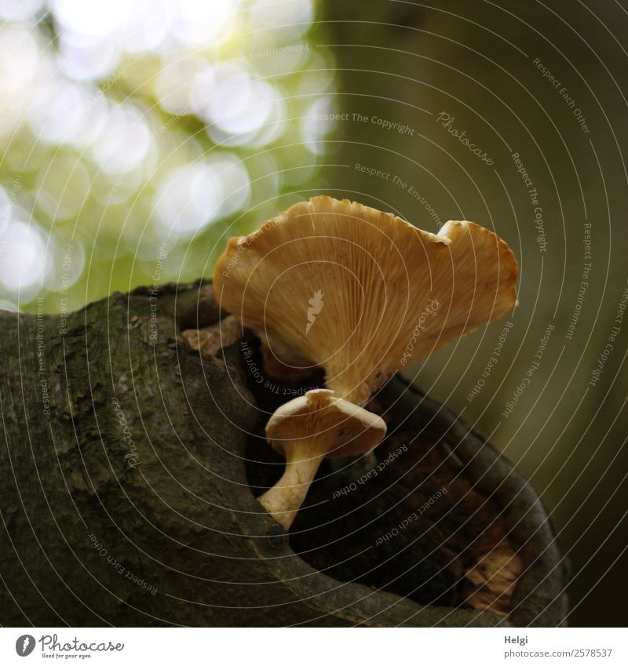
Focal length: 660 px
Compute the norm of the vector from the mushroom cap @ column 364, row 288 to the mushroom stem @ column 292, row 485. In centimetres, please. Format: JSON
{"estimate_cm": 6.6}
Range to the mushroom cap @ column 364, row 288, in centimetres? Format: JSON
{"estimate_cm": 21.0}
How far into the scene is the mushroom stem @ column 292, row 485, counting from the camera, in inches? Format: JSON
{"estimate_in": 7.9}
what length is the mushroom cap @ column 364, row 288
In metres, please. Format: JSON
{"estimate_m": 0.097}
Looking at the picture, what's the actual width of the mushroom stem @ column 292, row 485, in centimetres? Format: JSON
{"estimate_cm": 0.9}
